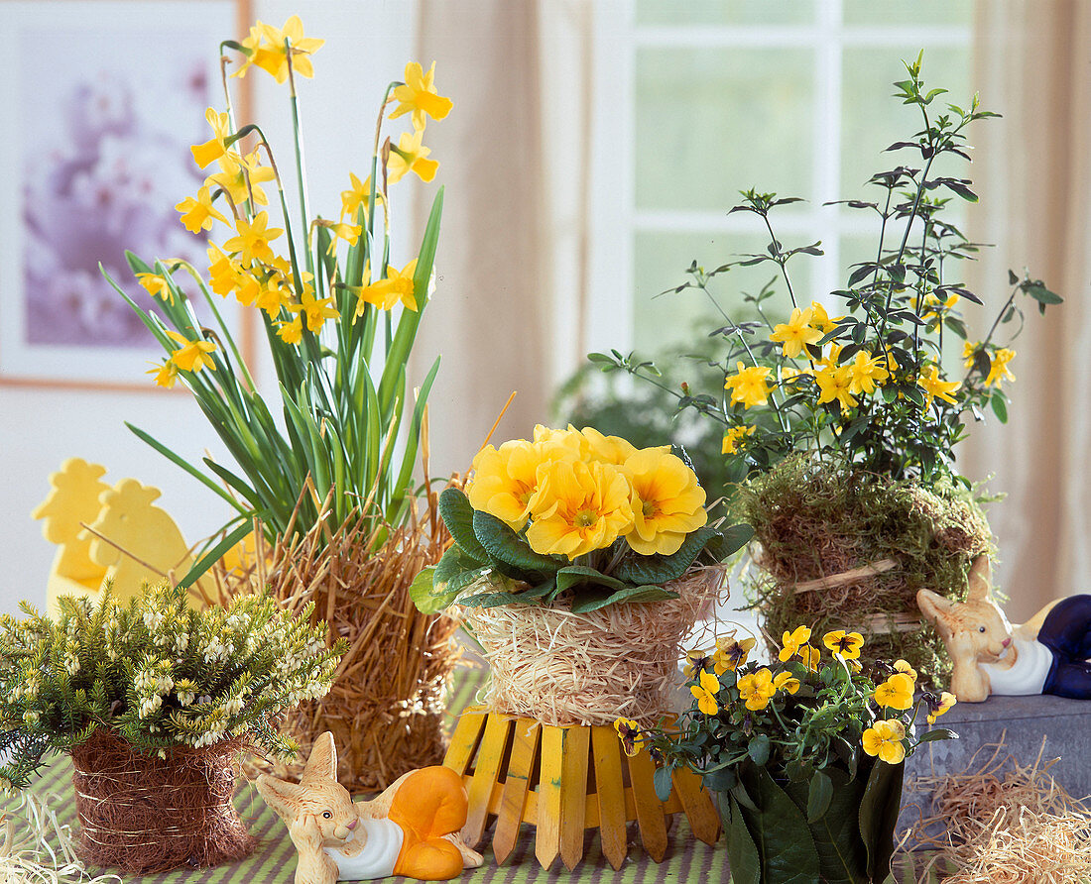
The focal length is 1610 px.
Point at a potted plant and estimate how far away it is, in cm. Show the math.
Position in the image: (318, 398)
Edge pixels: (259, 22), (379, 785)
Apparent size = √((379 − 259)² + (785 − 22)²) = 772 px
Actual size ≈ 48.0 cm
Distance from the camera = focal length × actual size ÷ apparent size = 1610 × 48.0 ÷ 772 = 100.1 cm
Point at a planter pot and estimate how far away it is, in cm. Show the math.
Position in the image: (157, 807)
Edge pixels: (76, 792), (255, 839)
Apparent size = √((255 − 76)² + (839 − 792)²) = 185 px
Actual size ≈ 10.0 cm
Distance from the camera = focal length × actual size ÷ apparent size = 1610 × 10.0 ÷ 185 = 87.0 cm
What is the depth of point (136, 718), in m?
0.83
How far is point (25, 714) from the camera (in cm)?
81.9
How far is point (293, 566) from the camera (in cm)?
96.4
